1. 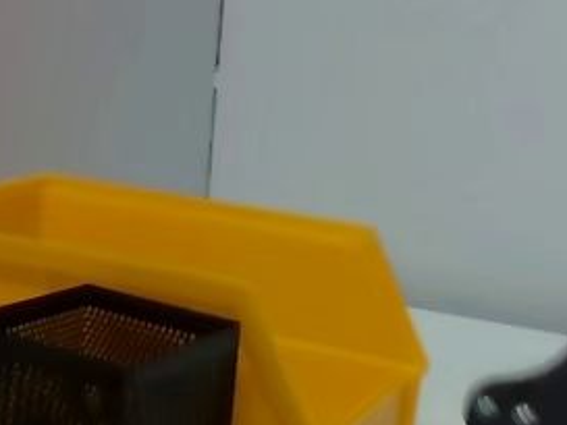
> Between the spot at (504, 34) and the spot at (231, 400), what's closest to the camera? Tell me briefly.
The spot at (231, 400).
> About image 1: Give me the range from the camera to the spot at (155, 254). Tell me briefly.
Estimated at 62.0 centimeters.
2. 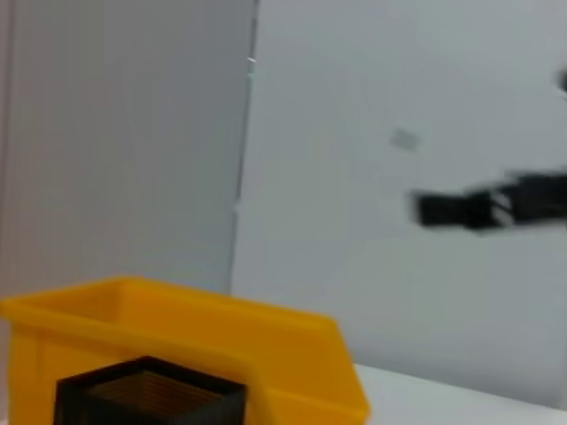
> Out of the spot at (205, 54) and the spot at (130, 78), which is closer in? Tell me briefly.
The spot at (130, 78), by the look of it.
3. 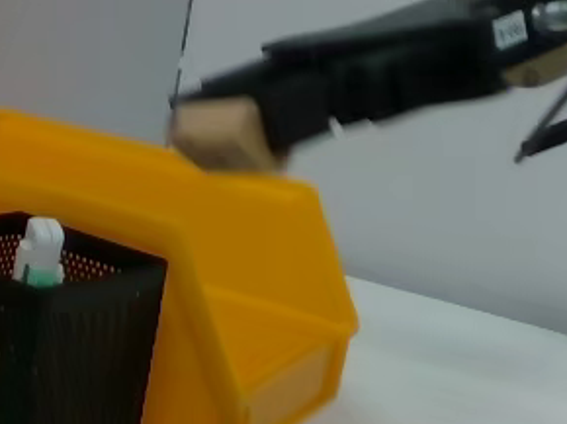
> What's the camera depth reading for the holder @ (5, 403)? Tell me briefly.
Around 37.5 centimeters.
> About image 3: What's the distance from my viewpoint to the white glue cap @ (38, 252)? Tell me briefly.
Close to 36.3 centimeters.
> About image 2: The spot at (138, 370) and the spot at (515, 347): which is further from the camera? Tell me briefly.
That's the spot at (515, 347).
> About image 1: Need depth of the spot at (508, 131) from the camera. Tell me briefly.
It's 91.4 centimeters away.
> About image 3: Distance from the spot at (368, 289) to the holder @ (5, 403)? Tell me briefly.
approx 52.4 centimeters
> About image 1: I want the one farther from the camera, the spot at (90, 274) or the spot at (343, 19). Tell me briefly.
The farther one is the spot at (343, 19).
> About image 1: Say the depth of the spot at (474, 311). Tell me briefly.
About 94.4 centimeters.
